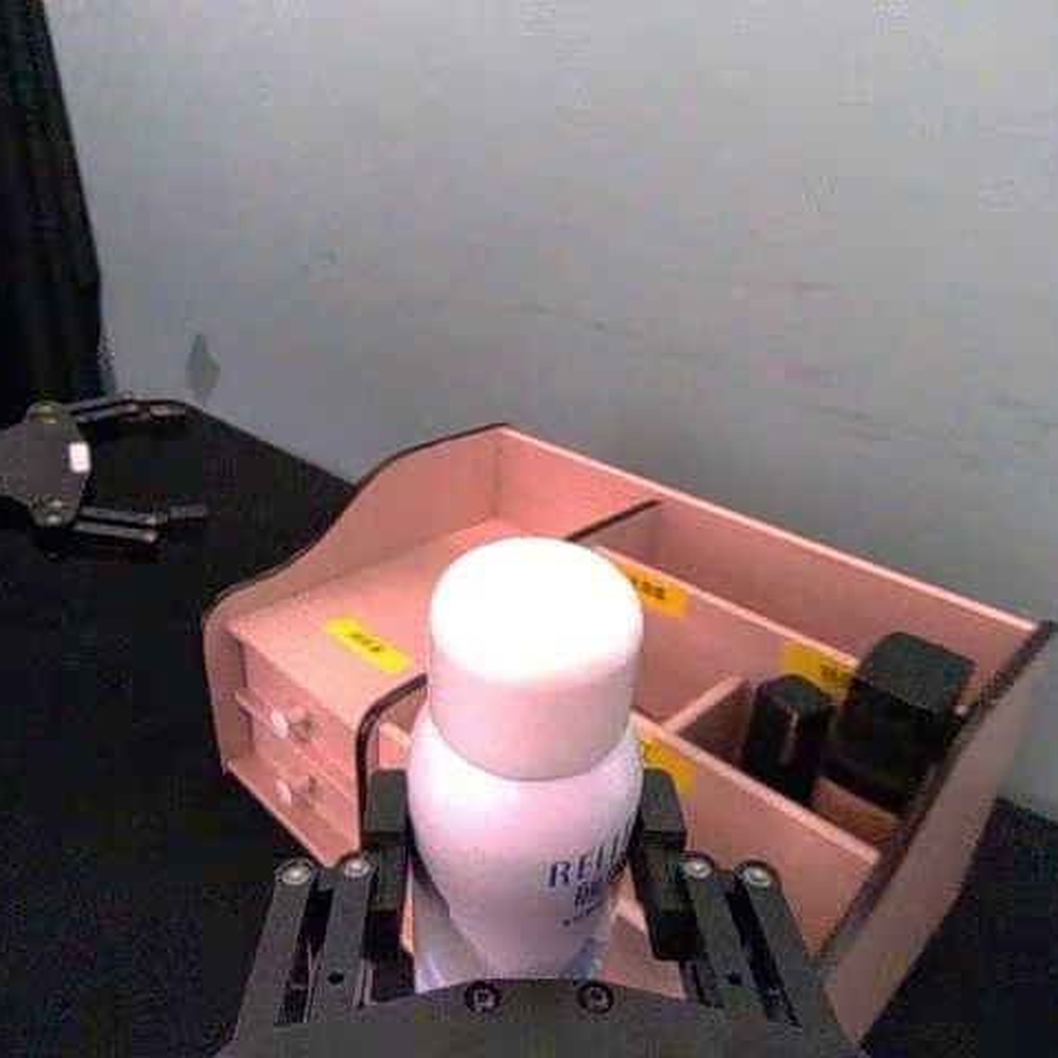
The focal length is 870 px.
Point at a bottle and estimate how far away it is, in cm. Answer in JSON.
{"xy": [525, 754], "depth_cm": 12.9}
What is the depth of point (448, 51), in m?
0.537
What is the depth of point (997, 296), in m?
0.370
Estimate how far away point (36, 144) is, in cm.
90.1
